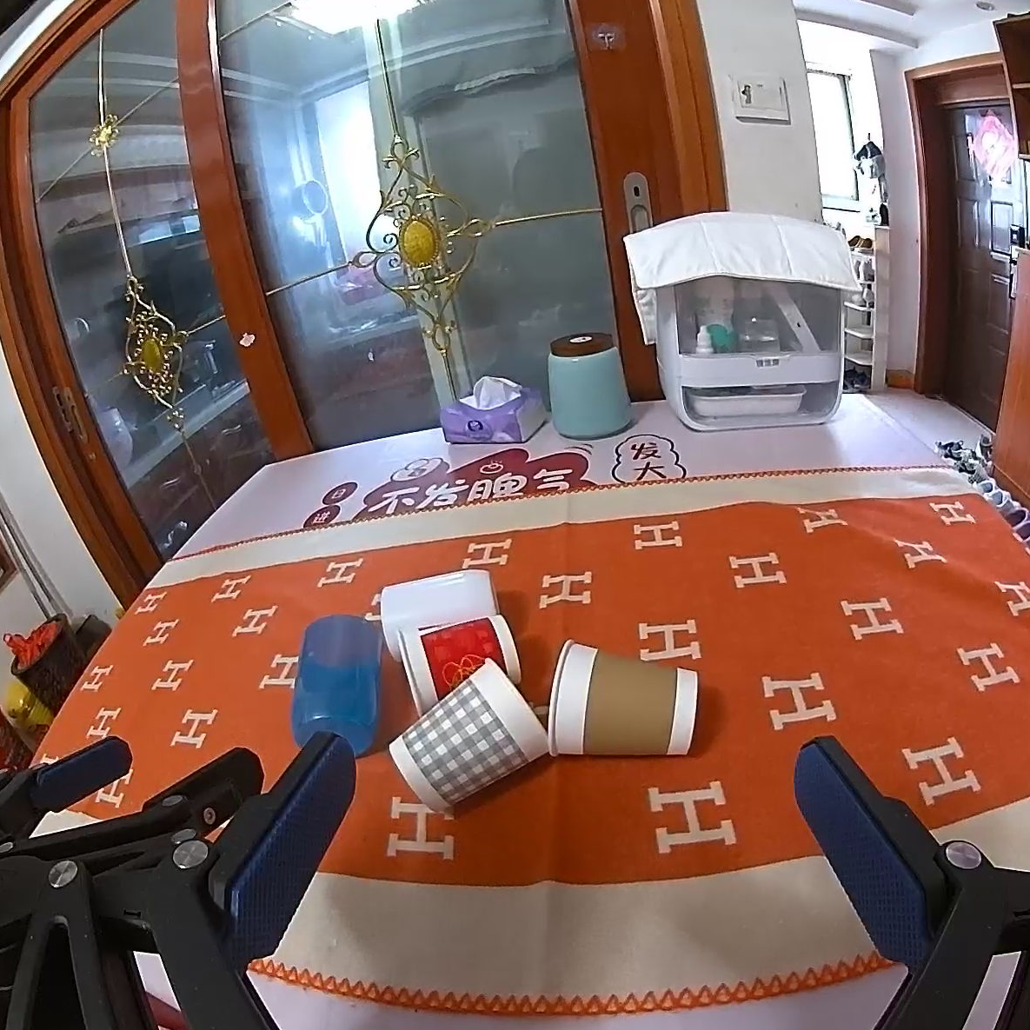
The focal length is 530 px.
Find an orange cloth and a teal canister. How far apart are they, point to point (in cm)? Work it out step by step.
Orange cloth: at (855, 650), depth ≈ 37.9 cm
Teal canister: at (590, 389), depth ≈ 70.2 cm
Difference in the image plane ≈ 38.4 cm
Depth difference = 70.2 - 37.9 = 32.3 cm
Straight-line distance = sqrt(difference in the image plane^2 + depth difference^2) = sqrt(38.4^2 + 32.3^2) = 50.2 cm
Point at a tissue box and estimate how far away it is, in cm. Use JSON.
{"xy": [495, 415], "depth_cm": 75.8}
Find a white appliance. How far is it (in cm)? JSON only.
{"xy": [742, 346], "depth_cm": 63.9}
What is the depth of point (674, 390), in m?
0.700
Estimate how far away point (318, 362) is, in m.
0.841
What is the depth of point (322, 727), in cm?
34.3
